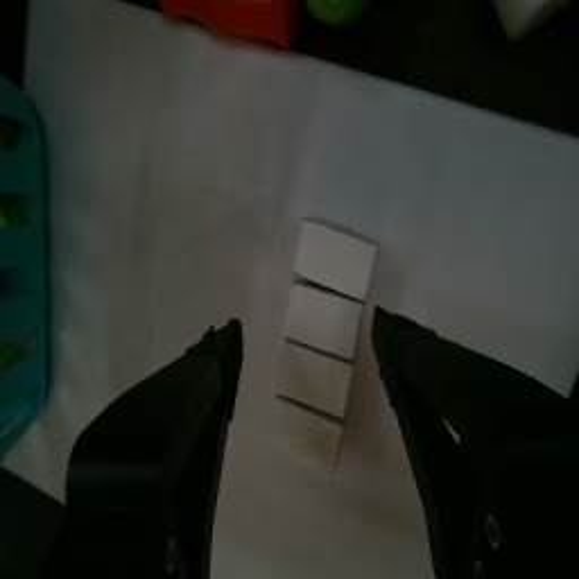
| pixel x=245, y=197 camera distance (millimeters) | 215 |
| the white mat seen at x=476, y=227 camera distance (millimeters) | 189 |
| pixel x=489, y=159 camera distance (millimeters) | 183 |
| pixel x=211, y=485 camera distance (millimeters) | 107 |
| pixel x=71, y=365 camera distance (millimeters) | 262 |
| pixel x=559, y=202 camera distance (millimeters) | 177 |
